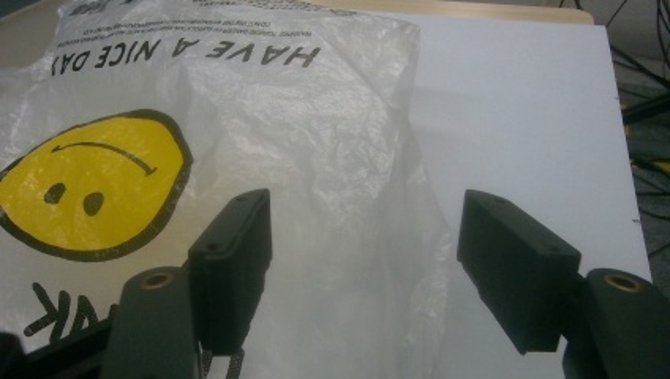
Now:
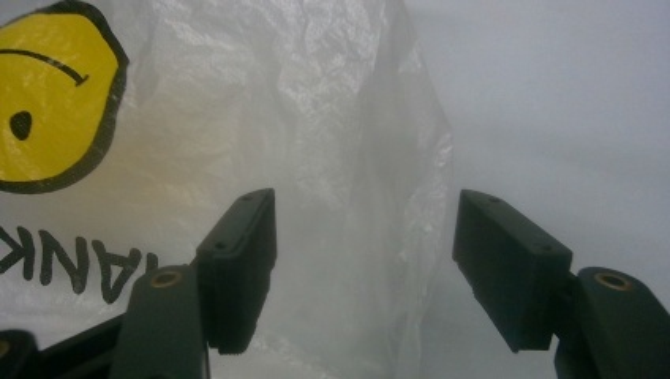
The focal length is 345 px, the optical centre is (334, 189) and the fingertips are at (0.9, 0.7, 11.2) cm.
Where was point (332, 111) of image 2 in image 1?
[355, 211]
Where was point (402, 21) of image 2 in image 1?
[410, 146]
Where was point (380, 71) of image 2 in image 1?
[393, 182]
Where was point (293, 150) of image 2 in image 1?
[320, 241]
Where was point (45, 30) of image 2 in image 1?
[124, 130]
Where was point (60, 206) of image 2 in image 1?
[107, 274]
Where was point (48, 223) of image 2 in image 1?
[90, 289]
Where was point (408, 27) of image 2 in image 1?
[415, 150]
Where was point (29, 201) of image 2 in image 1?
[80, 268]
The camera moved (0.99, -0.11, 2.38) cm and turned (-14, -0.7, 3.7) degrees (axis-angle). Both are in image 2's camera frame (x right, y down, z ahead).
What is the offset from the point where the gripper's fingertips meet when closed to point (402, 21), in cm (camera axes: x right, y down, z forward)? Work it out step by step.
Match in image 1: (410, 146)
Lens distortion: small, but the shift is too small to rely on once the turn is undone
Depth by eye ≈ 19.9 cm
Right of the camera = (x − centre x) × depth ÷ focal length = (402 − 334) × 19.9 ÷ 345 = 3.9 cm
Down from the camera = (y − centre y) × depth ÷ focal length = (21 − 189) × 19.9 ÷ 345 = -9.7 cm
From the fingertips = (right, down, depth) − fingertips = (3.9, -9.7, 19.9) − (0.9, 0.7, 11.2) = (3.0, -10.4, 8.7) cm
Between the fingers? no
